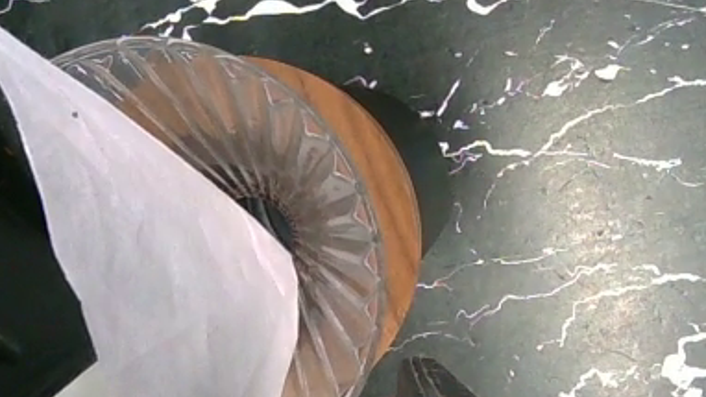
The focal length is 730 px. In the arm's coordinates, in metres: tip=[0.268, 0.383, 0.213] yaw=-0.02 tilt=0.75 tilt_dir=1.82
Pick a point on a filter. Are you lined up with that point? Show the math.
Filter: pixel (180, 357)
Where the gripper would land if lowered straight down: (338, 328)
Offset right in the picture ≈ -0.008 m
Offset up in the picture ≈ 0.012 m (as if seen from straight overhead; perspective puts the point's pixel below the landing spot)
Picture right, in the arm's axes = (cos(yaw), sin(yaw)) = (cos(-0.02), sin(-0.02)) = (1.000, -0.020)
Picture up, in the arm's axes = (-sin(yaw), cos(yaw)) = (0.020, 1.000)
Move = offset right × picture right + offset up × picture up = -0.008 × (1.000, -0.020) + 0.012 × (0.020, 1.000) = (-0.008, 0.012) m
Target = tip + move = (0.268, 0.383) + (-0.008, 0.012) = (0.260, 0.395) m
Length of the move = √((-0.008)² + 0.012²) = 0.014 m
Lined up (within 0.02 m)? 0.014 < 0.02, so yes
